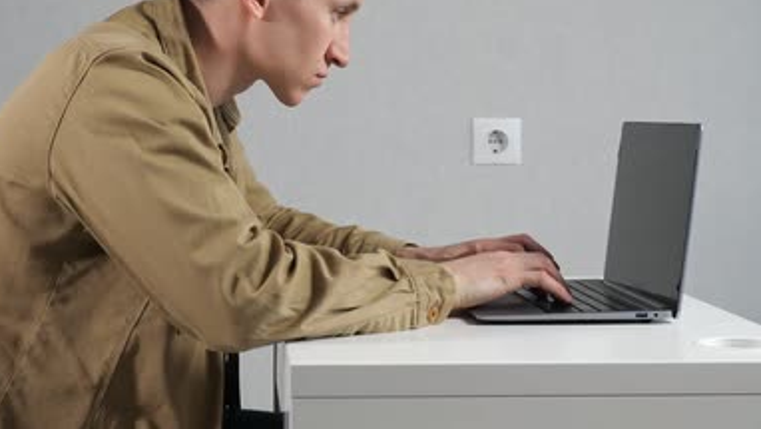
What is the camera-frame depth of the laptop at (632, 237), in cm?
147.6
